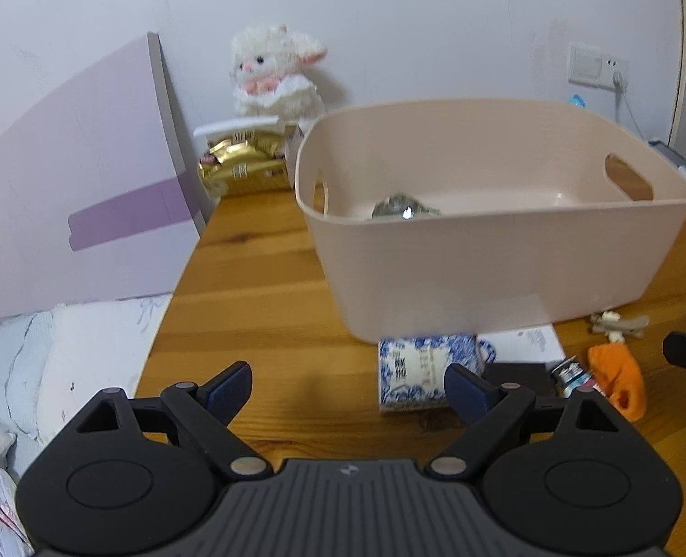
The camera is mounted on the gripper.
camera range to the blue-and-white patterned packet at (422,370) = 20 cm.
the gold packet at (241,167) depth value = 42 cm.
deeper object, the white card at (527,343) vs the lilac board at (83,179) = The lilac board.
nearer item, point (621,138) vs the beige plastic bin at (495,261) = The beige plastic bin at (495,261).
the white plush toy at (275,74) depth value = 44 cm.
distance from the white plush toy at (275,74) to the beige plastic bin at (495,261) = 44 cm.
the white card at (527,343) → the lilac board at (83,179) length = 80 cm.
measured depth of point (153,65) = 45 cm.
